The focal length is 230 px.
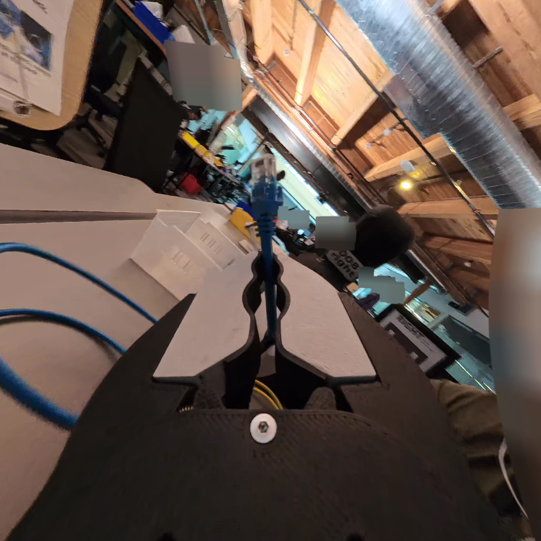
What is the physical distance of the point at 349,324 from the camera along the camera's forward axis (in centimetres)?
8.0

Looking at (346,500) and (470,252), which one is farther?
(470,252)

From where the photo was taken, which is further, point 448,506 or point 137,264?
point 137,264

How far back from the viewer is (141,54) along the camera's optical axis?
113.19 inches

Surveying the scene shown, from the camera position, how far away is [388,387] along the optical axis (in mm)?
61

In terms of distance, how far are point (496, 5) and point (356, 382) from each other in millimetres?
2741

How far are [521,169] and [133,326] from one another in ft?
10.286

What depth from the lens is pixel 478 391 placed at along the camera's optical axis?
37.8 centimetres

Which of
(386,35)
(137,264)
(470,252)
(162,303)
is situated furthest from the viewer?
(470,252)

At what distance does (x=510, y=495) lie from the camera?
26.4 cm

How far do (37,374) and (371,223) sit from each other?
304mm

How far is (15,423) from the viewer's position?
161 mm

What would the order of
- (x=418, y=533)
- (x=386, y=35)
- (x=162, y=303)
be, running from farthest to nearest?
1. (x=386, y=35)
2. (x=162, y=303)
3. (x=418, y=533)

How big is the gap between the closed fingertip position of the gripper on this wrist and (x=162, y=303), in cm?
29.8

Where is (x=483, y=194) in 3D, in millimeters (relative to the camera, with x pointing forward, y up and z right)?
(3499, 1171, 3286)

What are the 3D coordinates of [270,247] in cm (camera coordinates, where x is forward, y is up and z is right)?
(11.9, 1.2, 0.0)

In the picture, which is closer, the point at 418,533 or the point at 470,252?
the point at 418,533

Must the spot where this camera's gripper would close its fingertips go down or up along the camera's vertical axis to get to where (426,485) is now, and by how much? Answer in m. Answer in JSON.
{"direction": "down", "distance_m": 0.049}

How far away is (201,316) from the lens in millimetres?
84

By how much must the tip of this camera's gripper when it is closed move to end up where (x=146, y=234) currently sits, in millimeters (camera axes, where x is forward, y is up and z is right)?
(238, 51, -208)

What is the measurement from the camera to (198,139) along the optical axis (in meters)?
4.059

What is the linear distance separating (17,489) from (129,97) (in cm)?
93.6

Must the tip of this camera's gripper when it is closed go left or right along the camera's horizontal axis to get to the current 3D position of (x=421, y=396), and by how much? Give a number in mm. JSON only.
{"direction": "right", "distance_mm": 40}

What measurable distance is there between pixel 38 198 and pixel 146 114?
26.32 inches

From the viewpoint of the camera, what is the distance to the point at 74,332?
236 millimetres

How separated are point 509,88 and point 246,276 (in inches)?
150.18

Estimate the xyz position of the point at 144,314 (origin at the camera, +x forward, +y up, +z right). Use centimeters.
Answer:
(32.1, -6.2, -17.9)
